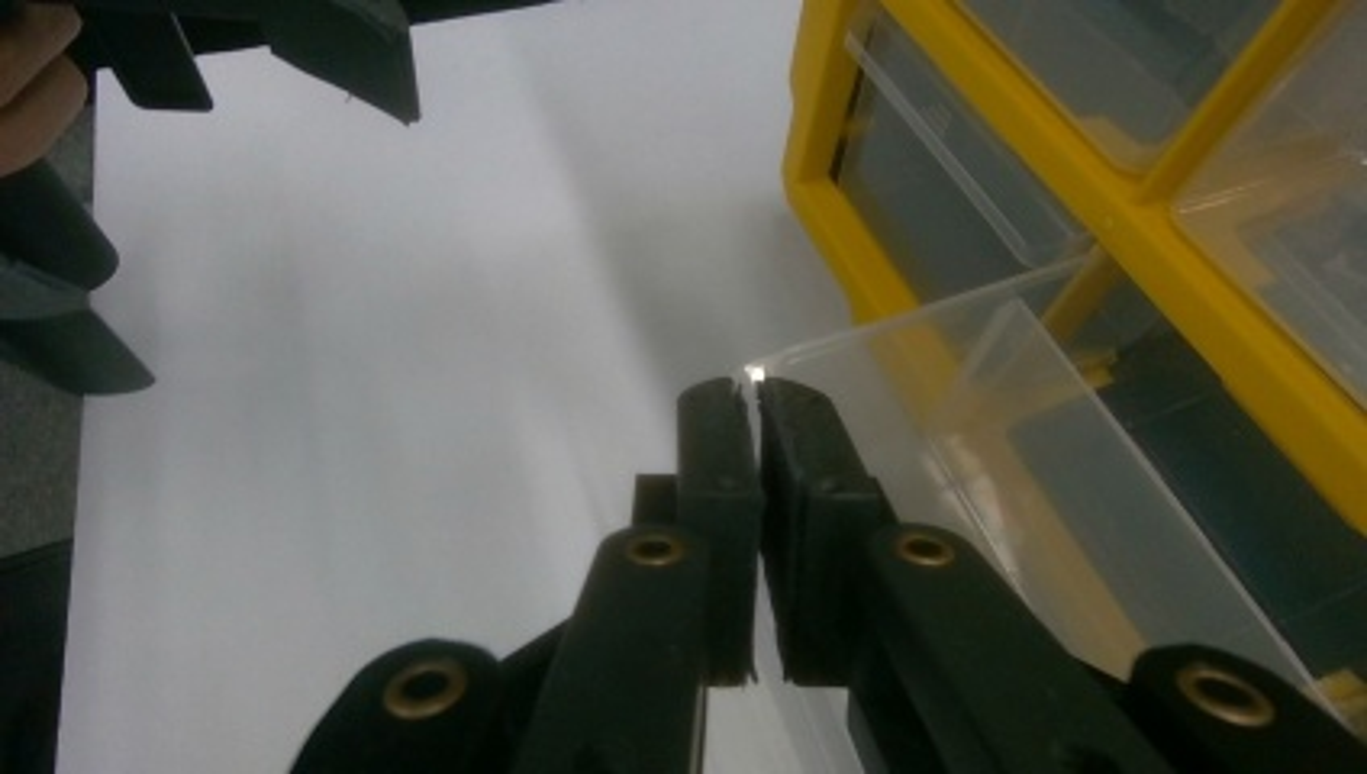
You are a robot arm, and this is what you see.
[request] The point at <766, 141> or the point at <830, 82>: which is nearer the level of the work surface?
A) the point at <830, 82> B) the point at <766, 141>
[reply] B)
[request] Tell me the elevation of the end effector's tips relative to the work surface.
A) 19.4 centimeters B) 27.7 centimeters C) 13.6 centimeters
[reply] C)
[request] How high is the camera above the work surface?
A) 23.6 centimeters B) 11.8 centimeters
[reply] A)
